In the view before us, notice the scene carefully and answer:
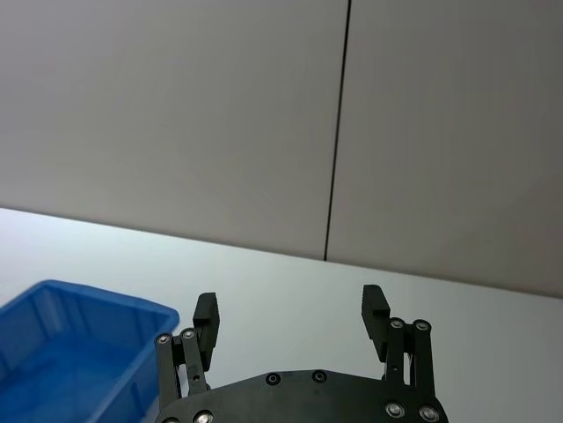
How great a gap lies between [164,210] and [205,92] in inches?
8.77

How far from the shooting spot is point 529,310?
1.498 ft

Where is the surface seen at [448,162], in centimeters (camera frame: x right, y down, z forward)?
(22.1, -6.5, 45.2)

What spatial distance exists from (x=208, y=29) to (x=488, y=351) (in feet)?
1.763

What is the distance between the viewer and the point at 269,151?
51.4 cm

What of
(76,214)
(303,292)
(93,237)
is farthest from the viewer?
(76,214)

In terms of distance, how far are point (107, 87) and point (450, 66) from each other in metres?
0.485

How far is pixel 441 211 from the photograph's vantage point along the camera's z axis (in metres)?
0.484

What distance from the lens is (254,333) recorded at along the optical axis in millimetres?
425

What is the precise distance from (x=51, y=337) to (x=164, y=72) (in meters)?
0.377

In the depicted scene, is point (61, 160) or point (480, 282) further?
point (61, 160)

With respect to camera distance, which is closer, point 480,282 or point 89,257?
point 480,282

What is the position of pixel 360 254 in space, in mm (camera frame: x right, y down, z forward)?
(128, 67, 552)

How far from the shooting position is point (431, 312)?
0.461 m

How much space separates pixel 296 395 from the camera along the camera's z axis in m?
0.106

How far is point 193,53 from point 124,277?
339 mm

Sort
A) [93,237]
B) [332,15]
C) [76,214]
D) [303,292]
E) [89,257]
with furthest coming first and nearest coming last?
[76,214] > [93,237] > [89,257] > [303,292] > [332,15]

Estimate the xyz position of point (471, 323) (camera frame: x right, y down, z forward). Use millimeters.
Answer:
(245, 144, 441)

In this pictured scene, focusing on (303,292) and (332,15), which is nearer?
(332,15)

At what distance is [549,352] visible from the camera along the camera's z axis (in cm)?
39.9

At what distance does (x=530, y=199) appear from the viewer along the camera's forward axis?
0.441 meters

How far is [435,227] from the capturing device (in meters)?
0.497

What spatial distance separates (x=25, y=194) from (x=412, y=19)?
2.386 feet
